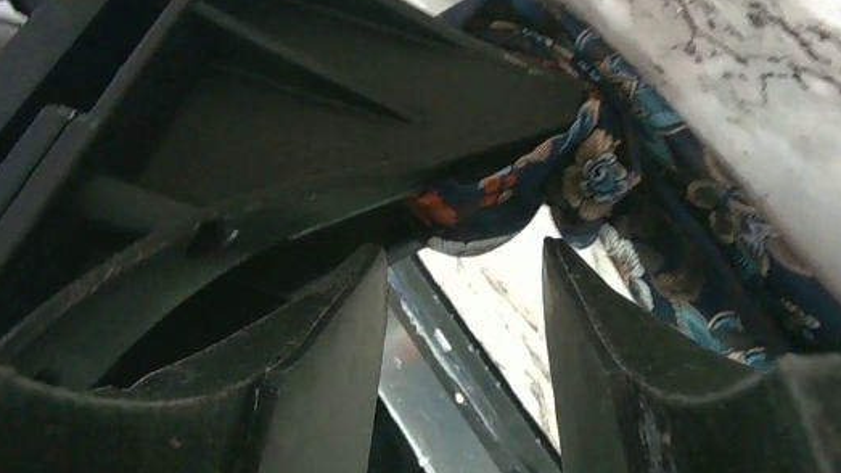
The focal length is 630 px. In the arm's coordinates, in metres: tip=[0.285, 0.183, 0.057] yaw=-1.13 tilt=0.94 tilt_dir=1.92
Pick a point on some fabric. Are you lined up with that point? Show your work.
Fabric: at (629, 180)
Where the gripper would land, going straight down: (600, 171)
Offset right in the image ≈ 0.020 m
Offset up in the image ≈ 0.021 m
Image right, in the arm's axes = (cos(yaw), sin(yaw)) = (cos(-1.13), sin(-1.13)) = (0.427, -0.904)
Image up, in the arm's axes = (-sin(yaw), cos(yaw)) = (0.904, 0.427)
Move = offset right * image right + offset up * image up = 0.020 * (0.427, -0.904) + 0.021 * (0.904, 0.427) = (0.028, -0.009) m
Target = tip + move = (0.285, 0.183) + (0.028, -0.009) = (0.313, 0.174) m
Length of the move = sqrt(0.028^2 + (-0.009)^2) = 0.029 m
Lined up (within 0.02 m)? 0.029 >= 0.02, so no
